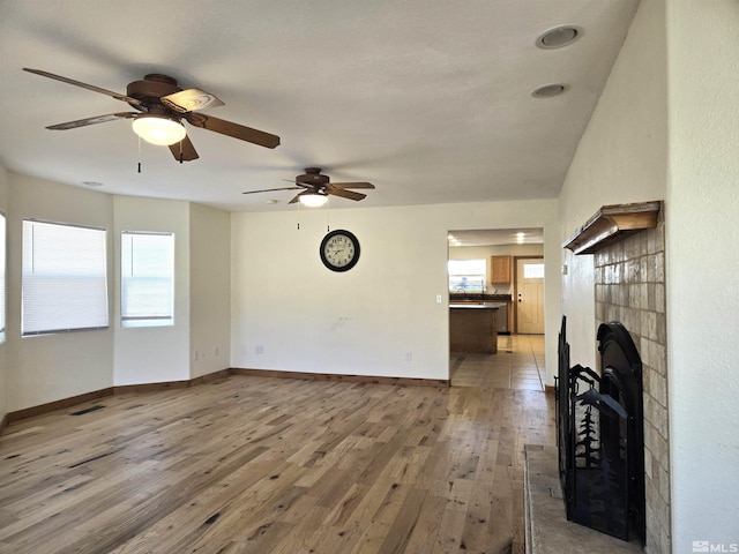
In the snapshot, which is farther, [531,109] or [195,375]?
[195,375]

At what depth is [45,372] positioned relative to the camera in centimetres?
481

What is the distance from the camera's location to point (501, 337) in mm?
11383

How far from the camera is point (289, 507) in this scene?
8.96 feet

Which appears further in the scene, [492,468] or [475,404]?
[475,404]

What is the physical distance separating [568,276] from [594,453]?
2.23 metres

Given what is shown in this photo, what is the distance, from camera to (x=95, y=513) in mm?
2666

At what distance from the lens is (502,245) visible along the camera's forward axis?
39.4 feet

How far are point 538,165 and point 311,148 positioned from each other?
6.81ft

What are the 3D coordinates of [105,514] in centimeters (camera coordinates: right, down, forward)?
(-155, 139, 265)

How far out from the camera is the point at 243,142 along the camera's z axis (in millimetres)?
3471

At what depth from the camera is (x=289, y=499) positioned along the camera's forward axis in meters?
2.83

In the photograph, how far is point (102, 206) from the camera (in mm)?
5469

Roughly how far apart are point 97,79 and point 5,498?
264cm

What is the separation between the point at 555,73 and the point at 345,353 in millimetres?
4880

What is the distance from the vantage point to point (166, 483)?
121 inches

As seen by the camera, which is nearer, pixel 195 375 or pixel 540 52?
pixel 540 52

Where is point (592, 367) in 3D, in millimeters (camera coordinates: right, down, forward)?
(1460, 592, 2953)

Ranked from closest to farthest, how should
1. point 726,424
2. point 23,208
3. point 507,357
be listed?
point 726,424 < point 23,208 < point 507,357

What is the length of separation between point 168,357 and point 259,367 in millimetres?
1437

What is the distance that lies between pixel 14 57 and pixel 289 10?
1427mm

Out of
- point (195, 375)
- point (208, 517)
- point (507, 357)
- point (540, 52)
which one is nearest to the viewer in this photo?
point (540, 52)

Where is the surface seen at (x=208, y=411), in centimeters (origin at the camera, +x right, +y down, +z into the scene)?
(-174, 145, 487)
